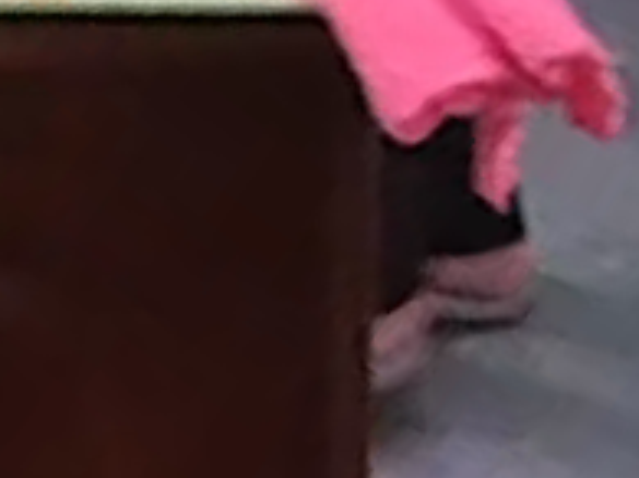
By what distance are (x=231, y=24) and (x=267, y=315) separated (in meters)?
0.172

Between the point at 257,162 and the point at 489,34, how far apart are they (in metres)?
0.135

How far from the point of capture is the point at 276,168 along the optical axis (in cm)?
70.7

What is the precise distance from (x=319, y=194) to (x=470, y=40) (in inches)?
5.36

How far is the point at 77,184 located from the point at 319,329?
0.391 ft

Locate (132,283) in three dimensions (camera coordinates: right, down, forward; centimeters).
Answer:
(-7.2, 1.7, 76.9)

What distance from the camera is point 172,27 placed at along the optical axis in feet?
2.132

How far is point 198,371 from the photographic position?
2.656ft

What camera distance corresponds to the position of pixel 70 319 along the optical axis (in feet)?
2.580

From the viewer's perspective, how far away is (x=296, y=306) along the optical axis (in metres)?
0.776

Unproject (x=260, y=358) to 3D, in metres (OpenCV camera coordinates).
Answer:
(-0.024, 0.048, 0.801)

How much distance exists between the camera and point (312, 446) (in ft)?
2.752

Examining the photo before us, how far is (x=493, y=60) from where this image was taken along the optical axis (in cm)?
59.4

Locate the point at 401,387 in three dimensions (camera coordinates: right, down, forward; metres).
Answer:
(0.079, 0.146, 1.970)

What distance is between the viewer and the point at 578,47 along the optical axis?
0.599 metres

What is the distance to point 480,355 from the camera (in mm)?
2011
